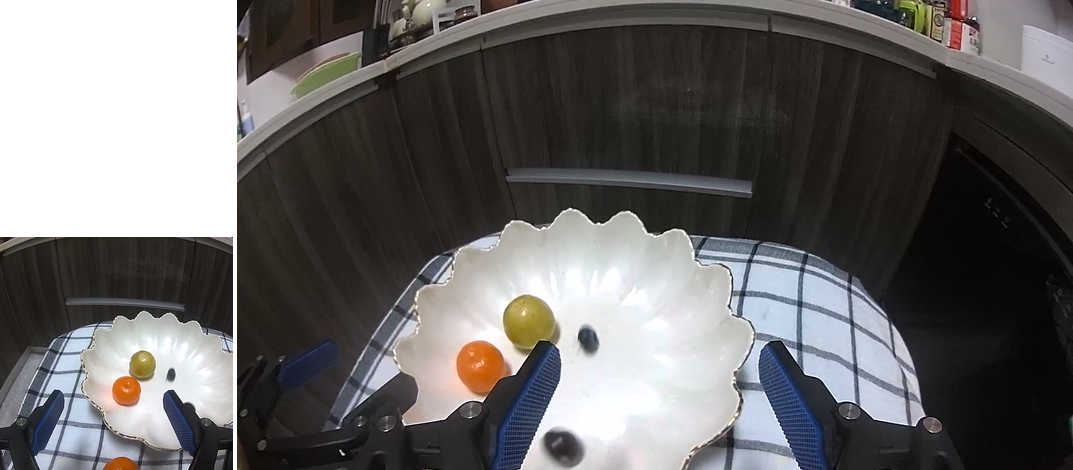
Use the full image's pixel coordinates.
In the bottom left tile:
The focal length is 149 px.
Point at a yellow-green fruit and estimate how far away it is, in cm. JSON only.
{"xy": [142, 363], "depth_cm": 24.4}
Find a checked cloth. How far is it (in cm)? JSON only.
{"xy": [67, 362], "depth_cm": 30.4}
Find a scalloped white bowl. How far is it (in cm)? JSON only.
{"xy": [207, 357], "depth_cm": 27.0}
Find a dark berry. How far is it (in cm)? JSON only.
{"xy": [171, 373], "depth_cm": 27.2}
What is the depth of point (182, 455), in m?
0.16
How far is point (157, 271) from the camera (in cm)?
53.8
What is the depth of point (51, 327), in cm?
81.7
